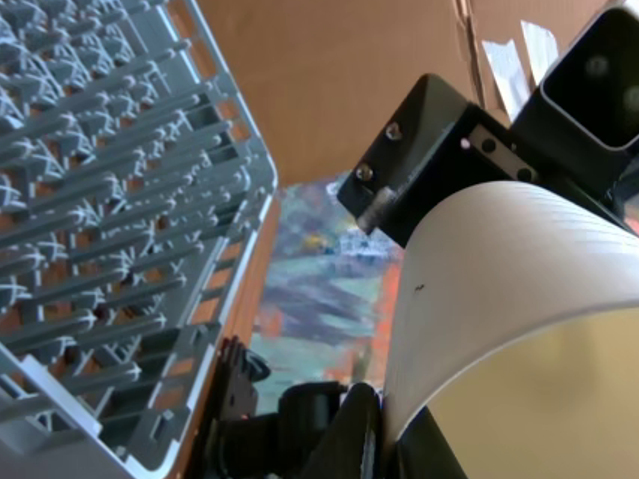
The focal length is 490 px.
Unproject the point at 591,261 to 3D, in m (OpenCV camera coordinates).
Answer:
(0.043, 0.003, 0.071)

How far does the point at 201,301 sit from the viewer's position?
51.6 centimetres

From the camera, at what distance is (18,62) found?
0.45 m

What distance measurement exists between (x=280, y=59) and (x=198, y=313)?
466mm

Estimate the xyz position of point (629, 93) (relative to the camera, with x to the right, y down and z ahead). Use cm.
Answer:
(11.4, -5.4, 16.4)

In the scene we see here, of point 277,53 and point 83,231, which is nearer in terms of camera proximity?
point 83,231

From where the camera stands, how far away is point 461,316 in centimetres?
7.4

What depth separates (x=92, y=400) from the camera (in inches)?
16.82

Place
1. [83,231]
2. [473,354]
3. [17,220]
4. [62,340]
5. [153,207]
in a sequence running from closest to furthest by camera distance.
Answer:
[473,354]
[62,340]
[17,220]
[83,231]
[153,207]

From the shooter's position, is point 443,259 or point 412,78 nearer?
point 443,259

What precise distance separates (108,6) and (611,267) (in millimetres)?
642

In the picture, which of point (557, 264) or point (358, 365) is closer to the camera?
point (557, 264)

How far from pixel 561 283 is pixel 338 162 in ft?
2.76

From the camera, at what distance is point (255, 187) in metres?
0.70

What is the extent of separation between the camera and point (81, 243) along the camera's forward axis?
474 mm

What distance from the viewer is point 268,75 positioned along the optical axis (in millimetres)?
819

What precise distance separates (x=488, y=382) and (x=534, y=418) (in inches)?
0.57

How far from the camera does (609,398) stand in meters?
0.11

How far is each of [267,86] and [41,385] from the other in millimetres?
643

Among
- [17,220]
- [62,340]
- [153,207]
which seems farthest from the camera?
[153,207]

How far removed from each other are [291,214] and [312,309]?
0.26m

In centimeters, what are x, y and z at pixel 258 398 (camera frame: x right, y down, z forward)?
(-7.7, 20.6, 64.5)

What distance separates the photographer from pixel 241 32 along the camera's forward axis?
783mm
